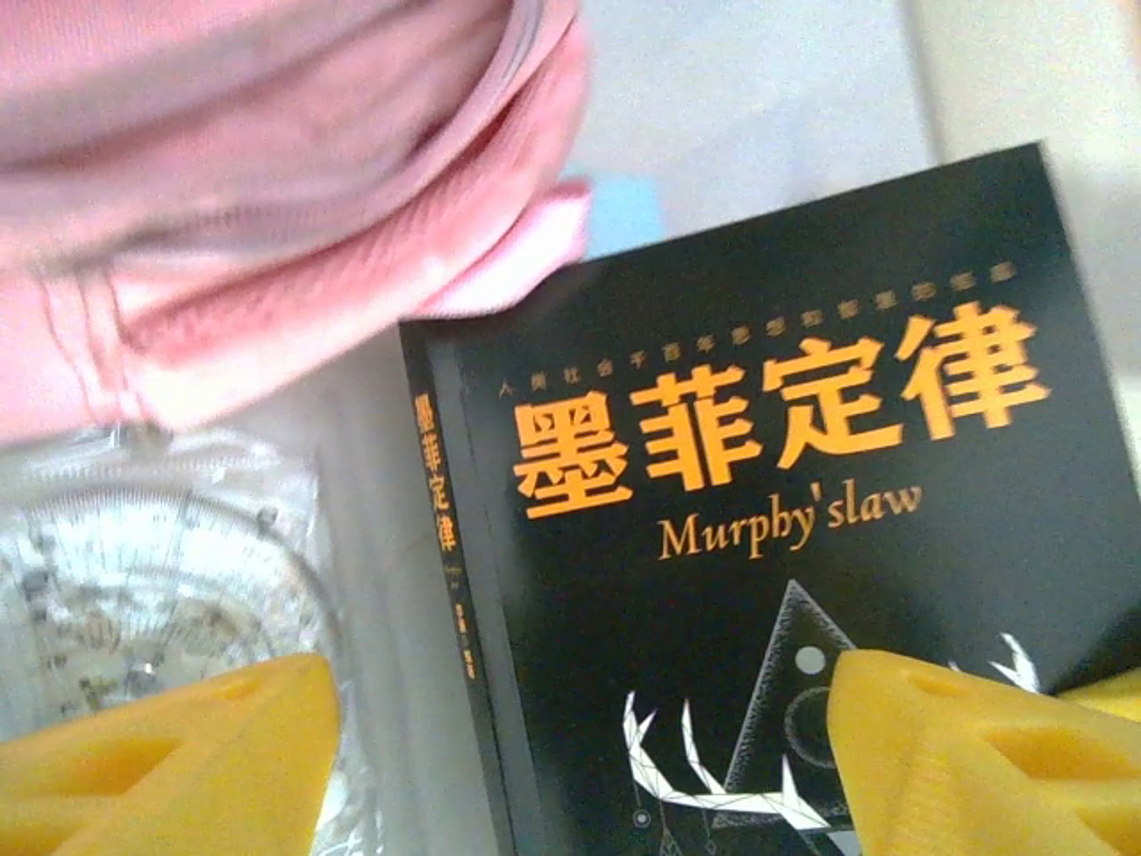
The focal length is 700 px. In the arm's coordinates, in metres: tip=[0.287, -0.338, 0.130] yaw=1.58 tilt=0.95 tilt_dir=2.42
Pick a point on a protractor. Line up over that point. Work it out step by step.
Protractor: pixel (143, 571)
Going straight down, the gripper lands at: (281, 635)
Gap right in the image ≈ -0.032 m
Gap up in the image ≈ 0.016 m
Image right, in the arm's axes = (cos(yaw), sin(yaw)) = (cos(1.58), sin(1.58)) = (-0.009, 1.000)
Image up, in the arm's axes = (-sin(yaw), cos(yaw)) = (-1.000, -0.009)
Move = gap right × image right + gap up × image up = -0.032 × (-0.009, 1.000) + 0.016 × (-1.000, -0.009) = (-0.016, -0.032) m
Goal = tip + move = (0.287, -0.338) + (-0.016, -0.032) = (0.271, -0.370) m
Length of the move = √((-0.016)² + (-0.032)²) = 0.036 m
Lined up before the move (within 0.02 m)? 0.036 ≥ 0.02, so no
